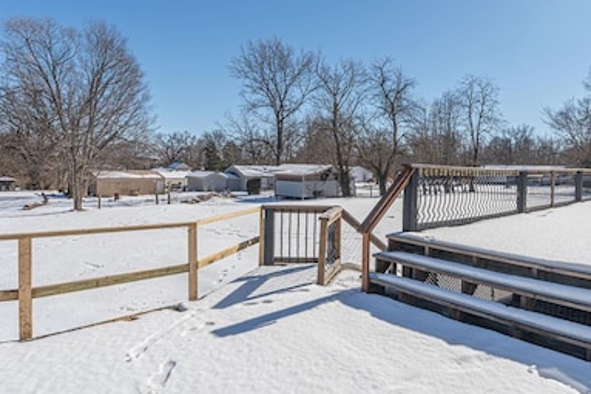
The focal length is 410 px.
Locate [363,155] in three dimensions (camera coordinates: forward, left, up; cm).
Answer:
(3098, -545, 328)

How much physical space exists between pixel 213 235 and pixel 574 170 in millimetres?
9864

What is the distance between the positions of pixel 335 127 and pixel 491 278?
92.6ft

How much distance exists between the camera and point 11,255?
10235mm

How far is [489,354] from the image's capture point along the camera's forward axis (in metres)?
2.95

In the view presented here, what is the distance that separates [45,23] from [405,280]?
30.5 meters

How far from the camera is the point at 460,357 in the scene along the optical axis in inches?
116

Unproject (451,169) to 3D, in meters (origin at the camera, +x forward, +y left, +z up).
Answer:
(5.38, -2.17, 0.39)

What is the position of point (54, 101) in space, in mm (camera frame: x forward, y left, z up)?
(26091, 14113, 5823)

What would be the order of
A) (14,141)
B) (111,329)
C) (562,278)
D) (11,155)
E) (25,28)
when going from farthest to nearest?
1. (11,155)
2. (14,141)
3. (25,28)
4. (111,329)
5. (562,278)

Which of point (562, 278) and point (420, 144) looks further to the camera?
point (420, 144)

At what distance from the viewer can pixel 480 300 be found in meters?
3.60

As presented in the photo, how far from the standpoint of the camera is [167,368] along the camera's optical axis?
3.20 m

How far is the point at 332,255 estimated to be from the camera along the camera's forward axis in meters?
6.21

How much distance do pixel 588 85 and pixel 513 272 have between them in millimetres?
35580

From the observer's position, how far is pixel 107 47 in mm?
27560

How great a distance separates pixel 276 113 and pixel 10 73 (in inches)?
829

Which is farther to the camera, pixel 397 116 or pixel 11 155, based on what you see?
pixel 11 155

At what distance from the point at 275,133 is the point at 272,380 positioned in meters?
41.1

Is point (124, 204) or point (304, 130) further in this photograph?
point (304, 130)

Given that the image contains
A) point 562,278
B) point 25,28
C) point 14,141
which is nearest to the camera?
point 562,278

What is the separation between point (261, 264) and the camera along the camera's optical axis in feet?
21.6

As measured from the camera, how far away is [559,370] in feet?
8.69
